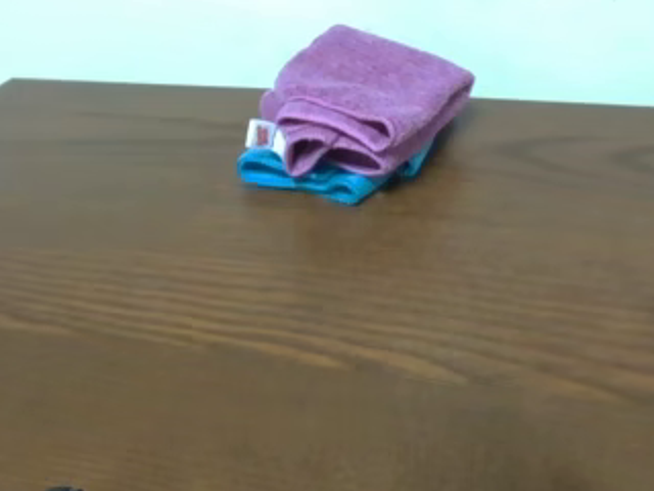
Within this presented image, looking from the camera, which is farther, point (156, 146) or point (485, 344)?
point (156, 146)

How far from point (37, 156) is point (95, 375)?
0.29 meters

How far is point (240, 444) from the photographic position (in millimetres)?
305

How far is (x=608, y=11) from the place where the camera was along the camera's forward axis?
1.841 ft

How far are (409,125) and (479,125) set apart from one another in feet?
0.44

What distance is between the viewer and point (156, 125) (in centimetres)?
61.3

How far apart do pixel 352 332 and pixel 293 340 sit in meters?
0.03

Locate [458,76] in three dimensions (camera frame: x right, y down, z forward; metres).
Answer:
(0.103, -0.130, 0.517)

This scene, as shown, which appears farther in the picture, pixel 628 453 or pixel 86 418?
pixel 86 418

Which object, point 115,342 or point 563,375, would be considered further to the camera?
point 115,342

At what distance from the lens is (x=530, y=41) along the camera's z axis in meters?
0.59

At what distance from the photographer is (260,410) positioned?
0.32 m

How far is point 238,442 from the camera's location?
0.31m

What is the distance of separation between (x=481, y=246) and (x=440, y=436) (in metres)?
0.16

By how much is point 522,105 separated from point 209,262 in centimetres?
32.2

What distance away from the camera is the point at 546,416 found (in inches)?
11.72

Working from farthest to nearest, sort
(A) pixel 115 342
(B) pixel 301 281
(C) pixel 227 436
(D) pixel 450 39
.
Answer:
(D) pixel 450 39
(B) pixel 301 281
(A) pixel 115 342
(C) pixel 227 436

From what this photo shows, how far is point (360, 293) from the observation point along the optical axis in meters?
0.39

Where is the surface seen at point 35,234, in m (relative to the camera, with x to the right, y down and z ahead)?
(-0.197, -0.007, 0.476)

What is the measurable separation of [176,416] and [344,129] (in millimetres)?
213

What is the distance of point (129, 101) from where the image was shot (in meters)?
0.66

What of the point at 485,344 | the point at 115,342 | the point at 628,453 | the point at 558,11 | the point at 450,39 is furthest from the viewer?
the point at 450,39

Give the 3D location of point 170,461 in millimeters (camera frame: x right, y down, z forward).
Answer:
(-70, 97, 301)
